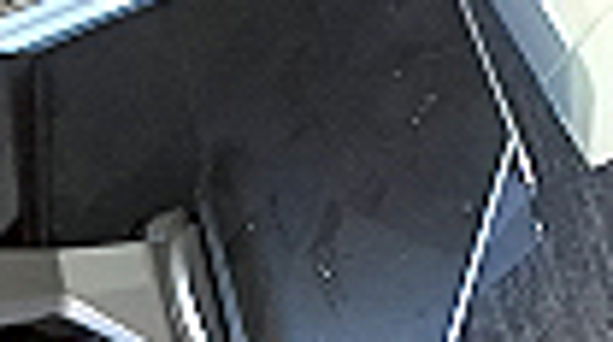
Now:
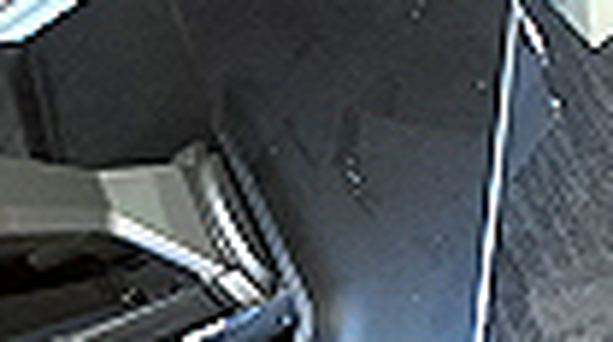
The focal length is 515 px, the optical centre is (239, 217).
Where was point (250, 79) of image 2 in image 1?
[244, 149]
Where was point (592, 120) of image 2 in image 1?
[578, 234]
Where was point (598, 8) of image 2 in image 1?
[601, 132]
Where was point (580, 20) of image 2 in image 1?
[582, 137]
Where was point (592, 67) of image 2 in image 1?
[587, 183]
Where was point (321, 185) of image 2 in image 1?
[292, 272]
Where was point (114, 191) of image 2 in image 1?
[73, 273]
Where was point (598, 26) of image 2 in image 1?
[598, 148]
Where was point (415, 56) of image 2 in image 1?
[408, 163]
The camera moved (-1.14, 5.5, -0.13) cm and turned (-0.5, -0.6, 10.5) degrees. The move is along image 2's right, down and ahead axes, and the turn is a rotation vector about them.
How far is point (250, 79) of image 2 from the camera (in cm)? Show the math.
Same point in image 1: (244, 149)
Lens distortion: small
Corrected for the turn = (244, 149) rotated by (0.5, 0.6, -10.5) degrees = (236, 144)
Shift in y = 144 - 79 = 65 px
Pixels from centre = 144 - 217 = -73 px
Depth = (focal length * move down - pixels from centre * move ahead) / shift = (515 * 5.5 - (-73) * (-0.13)) / 65 = (2832.5 - 9.49) / 65 = 2823.01 / 65 = 43.4 cm
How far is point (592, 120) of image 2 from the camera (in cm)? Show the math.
Same point in image 1: (578, 234)
Lens distortion: small
Corrected for the turn = (578, 234) rotated by (0.5, 0.6, -10.5) degrees = (583, 167)
Shift in y = 167 - 120 = 47 px
Pixels from centre = 167 - 217 = -50 px
Depth = (focal length * move down - pixels from centre * move ahead) / shift = (515 * 5.5 - (-50) * (-0.13)) / 47 = (2832.5 - 6.5) / 47 = 2826 / 47 = 60.1 cm
